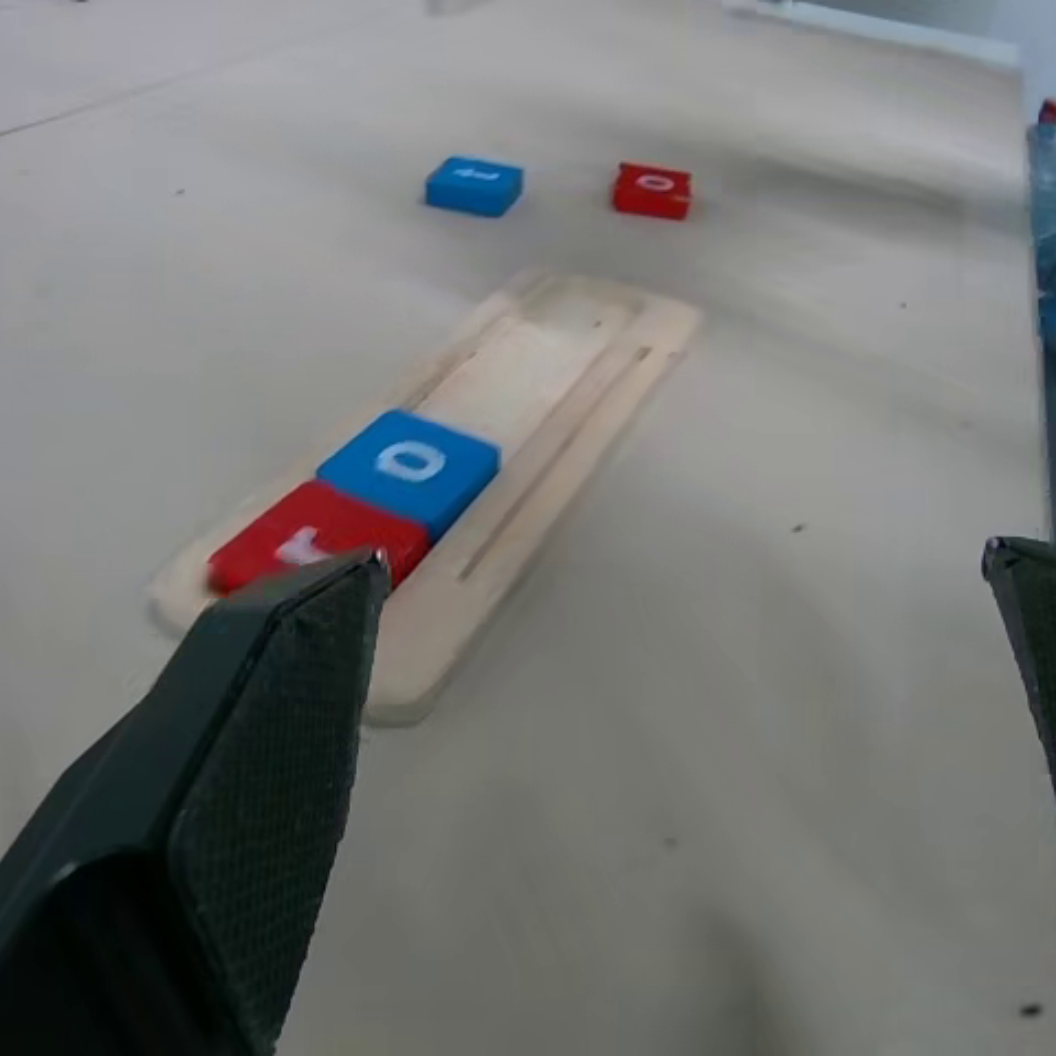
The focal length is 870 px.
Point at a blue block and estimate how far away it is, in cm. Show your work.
Pixel: (471, 185)
Opposite edges: (429, 177), (517, 195)
Apparent size = √((517 - 429)² + (195 - 177)²) = 90 px
True size ≈ 3.2 cm
Depth = focal length × true size / apparent size = 870 × 3.2 / 90 = 30.9 cm
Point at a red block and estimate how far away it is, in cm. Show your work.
Pixel: (650, 194)
Opposite edges: (612, 185), (692, 197)
Apparent size = √((692 - 612)² + (197 - 185)²) = 81 px
True size ≈ 3.1 cm
Depth = focal length × true size / apparent size = 870 × 3.1 / 81 = 33.3 cm
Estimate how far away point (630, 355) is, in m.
0.250
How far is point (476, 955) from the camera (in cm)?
12.1
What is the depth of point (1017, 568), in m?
0.093
